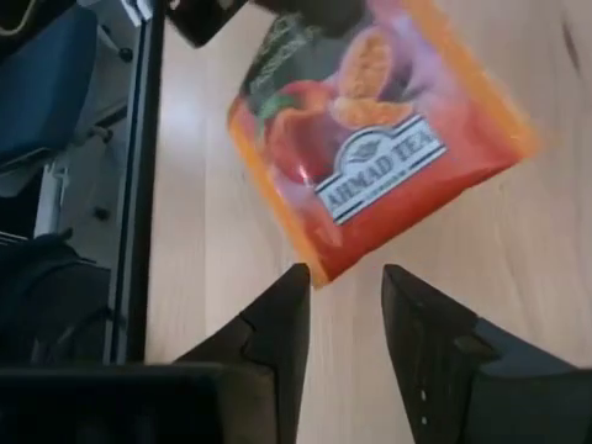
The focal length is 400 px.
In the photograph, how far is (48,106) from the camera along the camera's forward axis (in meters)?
1.08

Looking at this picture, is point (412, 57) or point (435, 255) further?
point (435, 255)

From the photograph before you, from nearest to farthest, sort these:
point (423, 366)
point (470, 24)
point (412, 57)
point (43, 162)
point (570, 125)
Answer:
1. point (423, 366)
2. point (412, 57)
3. point (570, 125)
4. point (470, 24)
5. point (43, 162)

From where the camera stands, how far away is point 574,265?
12.7 cm

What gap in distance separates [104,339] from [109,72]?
1.96 m

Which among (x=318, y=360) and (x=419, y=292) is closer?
(x=419, y=292)

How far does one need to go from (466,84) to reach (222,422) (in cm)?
9.3

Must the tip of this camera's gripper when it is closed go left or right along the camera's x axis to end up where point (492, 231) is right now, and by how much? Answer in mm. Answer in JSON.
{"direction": "right", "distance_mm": 57}

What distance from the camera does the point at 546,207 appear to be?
0.14 meters

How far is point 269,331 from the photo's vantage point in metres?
0.07

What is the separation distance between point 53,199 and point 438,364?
198.0cm

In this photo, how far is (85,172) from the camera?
160.4 cm

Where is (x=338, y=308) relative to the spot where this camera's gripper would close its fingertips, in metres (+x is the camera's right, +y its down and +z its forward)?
(0.003, 0.018, 0.057)

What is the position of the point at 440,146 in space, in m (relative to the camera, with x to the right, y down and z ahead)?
(0.035, -0.018, 0.095)

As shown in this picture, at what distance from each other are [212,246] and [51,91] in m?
1.14

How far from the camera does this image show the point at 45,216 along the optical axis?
175.4 centimetres

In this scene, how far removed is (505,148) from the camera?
0.09m

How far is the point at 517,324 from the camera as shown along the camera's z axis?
0.427 ft

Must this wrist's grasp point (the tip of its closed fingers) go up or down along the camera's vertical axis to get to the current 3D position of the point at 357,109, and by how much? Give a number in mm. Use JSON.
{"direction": "up", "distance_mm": 48}

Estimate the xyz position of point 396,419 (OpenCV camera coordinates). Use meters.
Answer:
(0.036, 0.071, 0.141)

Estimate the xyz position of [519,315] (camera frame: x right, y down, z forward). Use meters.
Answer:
(0.076, 0.031, 0.131)

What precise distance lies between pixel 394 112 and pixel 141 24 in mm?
300

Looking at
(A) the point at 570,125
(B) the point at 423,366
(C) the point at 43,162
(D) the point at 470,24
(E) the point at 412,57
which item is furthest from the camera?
(C) the point at 43,162

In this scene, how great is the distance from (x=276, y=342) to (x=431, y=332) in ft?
0.10

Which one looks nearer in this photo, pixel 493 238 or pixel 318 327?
pixel 493 238

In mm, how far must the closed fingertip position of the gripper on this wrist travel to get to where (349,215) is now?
21

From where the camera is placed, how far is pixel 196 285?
213 mm
